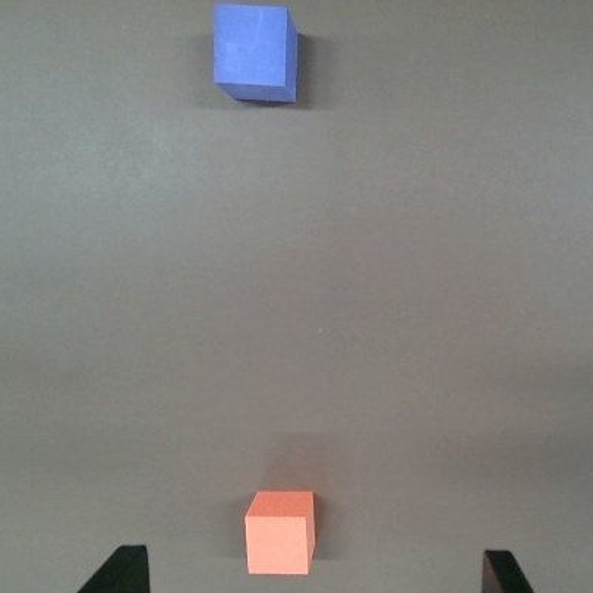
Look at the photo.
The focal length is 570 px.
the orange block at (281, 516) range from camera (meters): 0.560
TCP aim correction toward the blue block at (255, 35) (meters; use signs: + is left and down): +0.070, -0.283
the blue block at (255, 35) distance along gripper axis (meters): 0.331
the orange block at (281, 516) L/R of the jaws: left
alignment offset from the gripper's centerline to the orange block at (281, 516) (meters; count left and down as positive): +0.061, +0.146
